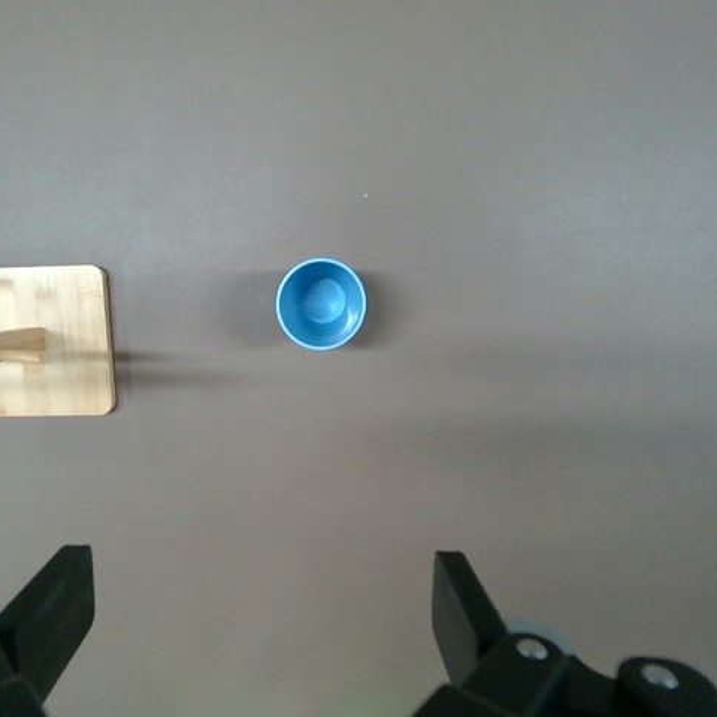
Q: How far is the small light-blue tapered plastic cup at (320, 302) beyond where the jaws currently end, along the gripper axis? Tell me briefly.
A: About 434 millimeters.
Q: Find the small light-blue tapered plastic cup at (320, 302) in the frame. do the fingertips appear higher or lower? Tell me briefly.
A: In the frame, the fingertips appear lower than the small light-blue tapered plastic cup at (320, 302).
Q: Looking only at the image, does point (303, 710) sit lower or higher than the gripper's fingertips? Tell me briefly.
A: Point (303, 710) is lower in the image.
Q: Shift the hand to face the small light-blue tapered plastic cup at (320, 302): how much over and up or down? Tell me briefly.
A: Roughly 30 millimeters to the right and 88 millimeters up.
